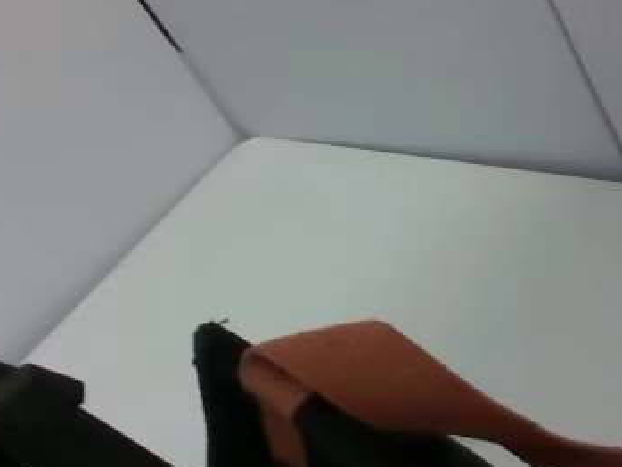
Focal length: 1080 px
Prompt: What's the z-distance of point <613, 122> from the camera?
(A) 0.574m
(B) 0.286m
Response: (A) 0.574m

Prompt: Tell me the distance from the viewpoint to point <494, 6>.
(A) 1.137m
(B) 2.296m
(C) 0.563m
(D) 0.279m
Response: (C) 0.563m

Prompt: Which is closer to where the photo was taken from, point <524, 159> or point <168, 32>?
(A) point <524, 159>
(B) point <168, 32>
Response: (A) point <524, 159>

Prompt: How much is the distance from point <168, 32> to point <613, 122>?
(A) 0.418m
(B) 0.667m
(C) 1.063m
(D) 0.262m
Response: (A) 0.418m

Prompt: Could you tell me how far apart point <357, 100> and point <503, 70> really are?
(A) 0.292m
(B) 0.522m
(C) 0.163m
(D) 0.091m
Response: (C) 0.163m

